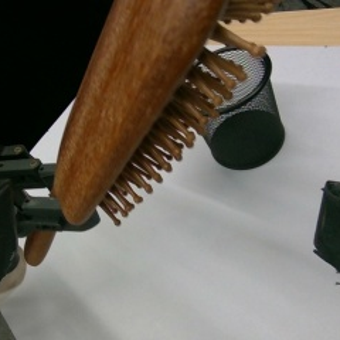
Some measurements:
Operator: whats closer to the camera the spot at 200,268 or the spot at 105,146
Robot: spot at 105,146
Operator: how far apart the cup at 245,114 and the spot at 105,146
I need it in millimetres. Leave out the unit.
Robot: 207
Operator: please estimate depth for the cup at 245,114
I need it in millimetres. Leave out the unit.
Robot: 280
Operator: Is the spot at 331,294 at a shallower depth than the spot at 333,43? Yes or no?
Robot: Yes.
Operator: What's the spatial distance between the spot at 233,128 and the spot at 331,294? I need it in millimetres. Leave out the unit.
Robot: 156
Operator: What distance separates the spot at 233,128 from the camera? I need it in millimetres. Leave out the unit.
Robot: 292
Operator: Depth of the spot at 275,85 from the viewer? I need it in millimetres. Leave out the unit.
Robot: 393
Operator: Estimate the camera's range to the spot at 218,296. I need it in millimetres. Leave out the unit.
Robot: 283
